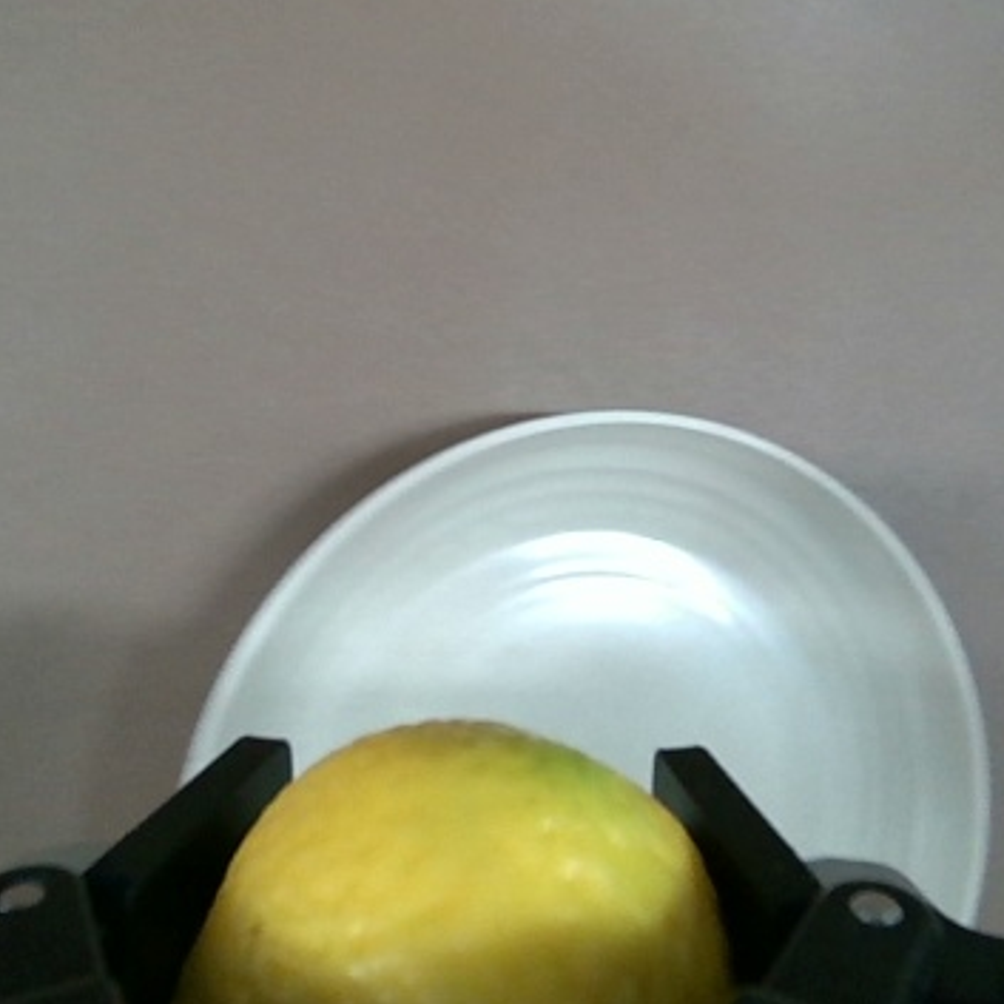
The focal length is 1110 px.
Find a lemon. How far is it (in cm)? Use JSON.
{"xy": [462, 894], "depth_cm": 10.2}
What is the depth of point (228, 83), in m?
0.26
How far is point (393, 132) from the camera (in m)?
0.27
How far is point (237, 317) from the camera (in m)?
0.26
